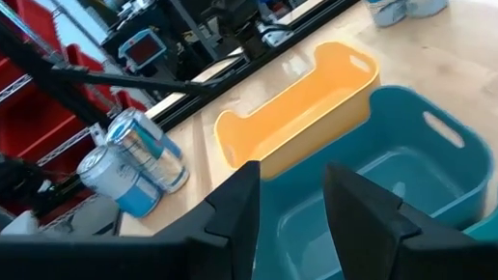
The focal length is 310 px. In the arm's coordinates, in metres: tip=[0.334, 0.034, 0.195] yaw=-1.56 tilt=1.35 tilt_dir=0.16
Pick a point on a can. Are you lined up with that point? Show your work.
Can: at (108, 173)
Going straight down, the gripper lands: below the image
Offset right in the image: about -0.333 m
Offset up in the image: about 0.238 m
Image right, in the arm's axes = (cos(yaw), sin(yaw)) = (cos(-1.56), sin(-1.56)) = (0.011, -1.000)
Image up, in the arm's axes = (-sin(yaw), cos(yaw)) = (1.000, 0.011)
Move = offset right * image right + offset up * image up = -0.333 * (0.011, -1.000) + 0.238 * (1.000, 0.011) = (0.234, 0.336) m
Goal = tip + move = (0.334, 0.034) + (0.234, 0.336) = (0.568, 0.370) m
Distance to move = sqrt(0.234^2 + 0.336^2) = 0.409 m
Lined up (within 0.02 m)? 0.409 >= 0.02, so no
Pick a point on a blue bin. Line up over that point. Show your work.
Blue bin: at (433, 170)
Going straight down, the gripper lands: below the image
Offset right in the image: about 0.051 m
Offset up in the image: about 0.134 m
Image right, in the arm's axes = (cos(yaw), sin(yaw)) = (cos(-1.56), sin(-1.56)) = (0.011, -1.000)
Image up, in the arm's axes = (-sin(yaw), cos(yaw)) = (1.000, 0.011)
Move = offset right * image right + offset up * image up = 0.051 * (0.011, -1.000) + 0.134 * (1.000, 0.011) = (0.135, -0.050) m
Goal = tip + move = (0.334, 0.034) + (0.135, -0.050) = (0.469, -0.016) m
Distance to move = sqrt(0.135^2 + (-0.050)^2) = 0.144 m
Lined up already (within 0.02 m)? 0.144 >= 0.02, so no
